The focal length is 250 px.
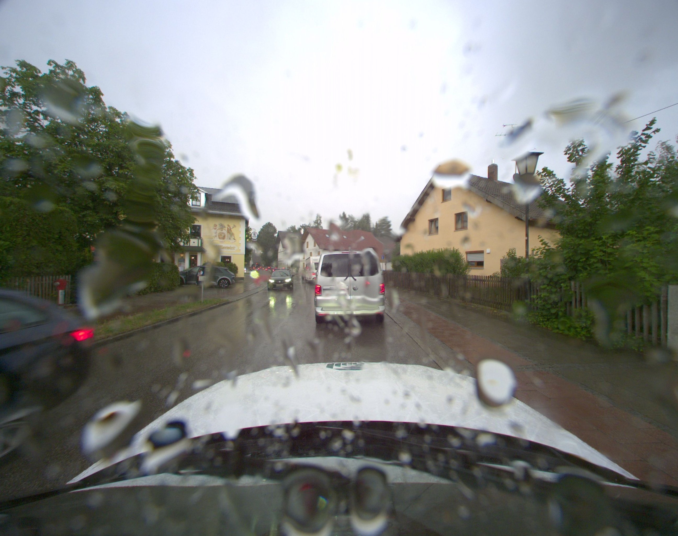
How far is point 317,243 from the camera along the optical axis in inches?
1852

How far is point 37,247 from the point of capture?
7830 millimetres

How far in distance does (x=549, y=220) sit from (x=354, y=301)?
5029mm

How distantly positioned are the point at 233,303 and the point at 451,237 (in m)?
14.6

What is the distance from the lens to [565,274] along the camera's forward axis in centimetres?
553

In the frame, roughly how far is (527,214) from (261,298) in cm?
1150

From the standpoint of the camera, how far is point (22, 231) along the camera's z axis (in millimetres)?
7267

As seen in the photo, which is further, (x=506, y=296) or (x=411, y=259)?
(x=411, y=259)

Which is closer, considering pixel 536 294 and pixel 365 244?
pixel 536 294

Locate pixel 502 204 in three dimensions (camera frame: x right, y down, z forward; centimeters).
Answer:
(872, -338, 1395)

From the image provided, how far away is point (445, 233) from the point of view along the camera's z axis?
18438 mm

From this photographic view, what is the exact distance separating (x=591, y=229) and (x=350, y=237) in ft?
160

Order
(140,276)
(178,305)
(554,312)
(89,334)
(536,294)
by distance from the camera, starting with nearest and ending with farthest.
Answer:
(89,334) < (554,312) < (536,294) < (178,305) < (140,276)

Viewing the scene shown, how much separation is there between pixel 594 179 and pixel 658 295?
255cm

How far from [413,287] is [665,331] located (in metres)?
10.6

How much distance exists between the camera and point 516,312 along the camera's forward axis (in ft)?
22.1

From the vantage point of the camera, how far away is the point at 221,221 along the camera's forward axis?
25.8 m

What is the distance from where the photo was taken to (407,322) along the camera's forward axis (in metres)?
6.25

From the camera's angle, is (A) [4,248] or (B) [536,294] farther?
(A) [4,248]

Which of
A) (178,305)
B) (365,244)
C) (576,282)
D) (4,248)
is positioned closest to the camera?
(576,282)

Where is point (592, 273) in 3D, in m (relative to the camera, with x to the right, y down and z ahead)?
(4.89, 0.13, 4.98)

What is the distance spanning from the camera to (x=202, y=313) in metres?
9.02

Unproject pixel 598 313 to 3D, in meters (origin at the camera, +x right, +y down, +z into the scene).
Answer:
(4.61, 0.85, 4.59)
